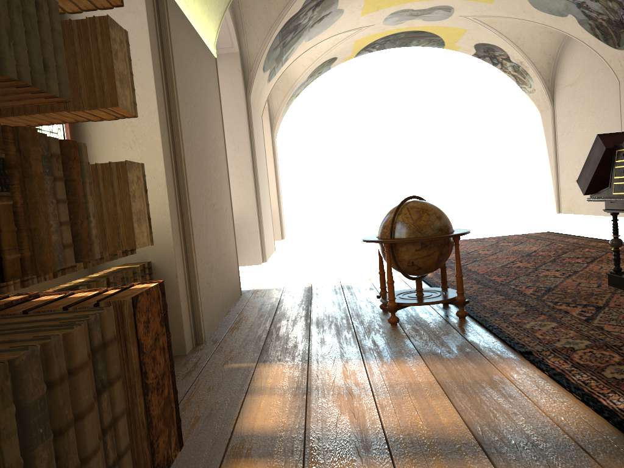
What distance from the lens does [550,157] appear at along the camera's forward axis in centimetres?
2187

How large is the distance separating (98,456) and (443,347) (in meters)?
4.28

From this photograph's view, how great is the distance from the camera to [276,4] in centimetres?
1264

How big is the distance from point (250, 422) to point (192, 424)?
16.8 inches

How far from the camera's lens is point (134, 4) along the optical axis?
17.9 feet

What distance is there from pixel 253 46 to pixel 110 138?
28.1ft

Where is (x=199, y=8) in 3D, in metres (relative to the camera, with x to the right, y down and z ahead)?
(-1.59, -3.34, 7.63)

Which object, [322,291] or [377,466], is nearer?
[377,466]

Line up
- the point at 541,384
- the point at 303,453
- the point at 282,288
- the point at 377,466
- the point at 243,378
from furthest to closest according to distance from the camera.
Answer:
the point at 282,288
the point at 243,378
the point at 541,384
the point at 303,453
the point at 377,466

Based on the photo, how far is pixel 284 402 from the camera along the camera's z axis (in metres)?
4.10

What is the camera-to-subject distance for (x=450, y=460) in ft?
9.86

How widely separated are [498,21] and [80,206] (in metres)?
20.5

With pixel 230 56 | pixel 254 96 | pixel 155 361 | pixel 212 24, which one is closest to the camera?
pixel 155 361

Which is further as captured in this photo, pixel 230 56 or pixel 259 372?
pixel 230 56

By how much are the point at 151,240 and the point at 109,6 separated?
2.47ft

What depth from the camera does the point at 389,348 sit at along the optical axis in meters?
5.26

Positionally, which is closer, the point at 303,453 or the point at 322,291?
the point at 303,453

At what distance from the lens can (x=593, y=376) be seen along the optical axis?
3.97 m

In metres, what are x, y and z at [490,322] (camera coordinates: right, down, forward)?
(1.91, 0.83, 5.76)

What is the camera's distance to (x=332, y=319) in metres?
6.77

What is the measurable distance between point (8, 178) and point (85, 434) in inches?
22.9

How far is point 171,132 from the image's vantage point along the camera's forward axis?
5960 mm

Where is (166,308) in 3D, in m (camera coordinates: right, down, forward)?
(-0.50, 0.21, 1.83)
